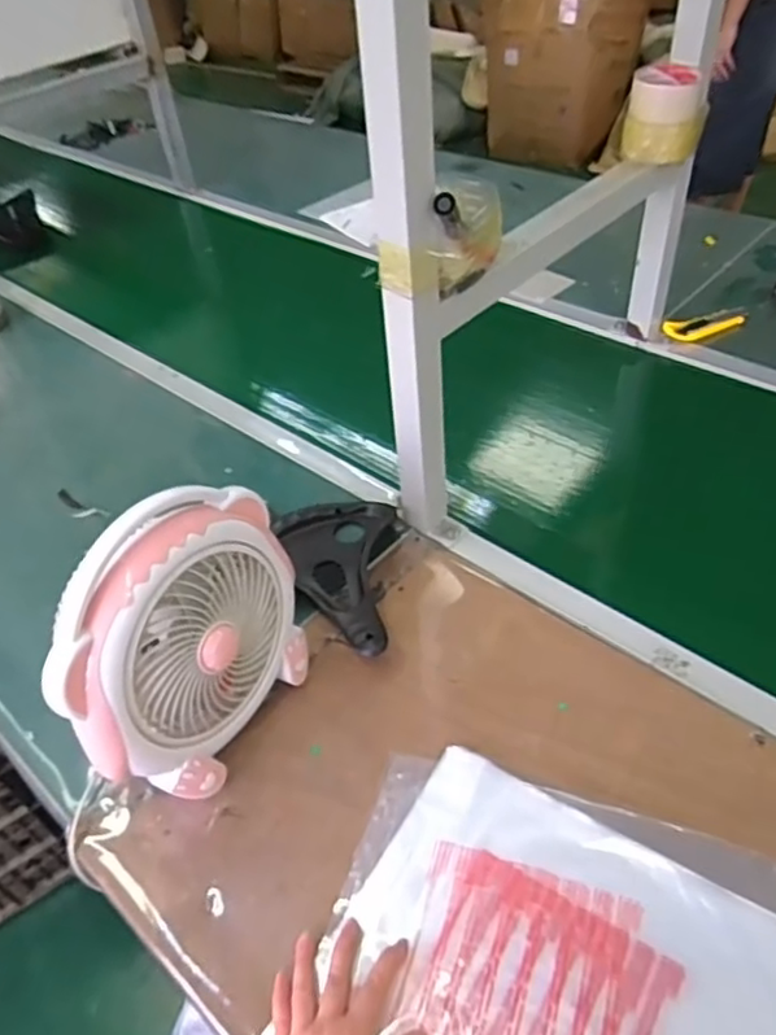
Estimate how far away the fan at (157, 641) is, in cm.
68.4
